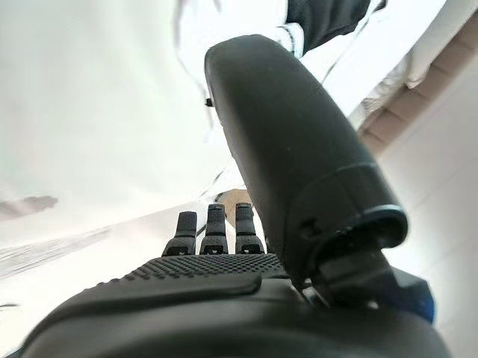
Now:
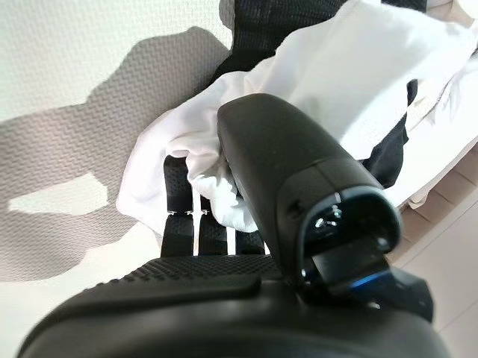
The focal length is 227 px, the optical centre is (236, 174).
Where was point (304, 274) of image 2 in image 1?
on the gripper
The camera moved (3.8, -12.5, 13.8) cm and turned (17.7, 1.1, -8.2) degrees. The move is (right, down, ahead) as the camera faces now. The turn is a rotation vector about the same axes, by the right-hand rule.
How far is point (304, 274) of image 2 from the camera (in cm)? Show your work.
Match in image 1: it moves with the camera, so can't triangulate
Estimated depth ≈ 5.5 cm
